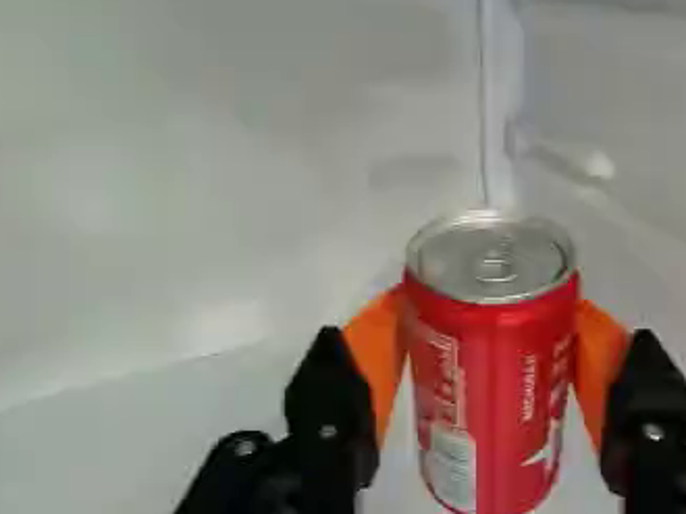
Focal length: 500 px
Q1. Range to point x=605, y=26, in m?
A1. 0.182 m

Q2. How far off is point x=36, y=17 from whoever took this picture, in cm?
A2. 24.0 cm

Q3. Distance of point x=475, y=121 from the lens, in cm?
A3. 28.5 cm

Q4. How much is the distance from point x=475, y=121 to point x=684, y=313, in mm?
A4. 164 mm

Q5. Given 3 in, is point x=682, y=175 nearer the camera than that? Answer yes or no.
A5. No

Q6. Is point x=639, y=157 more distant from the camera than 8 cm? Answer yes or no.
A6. Yes

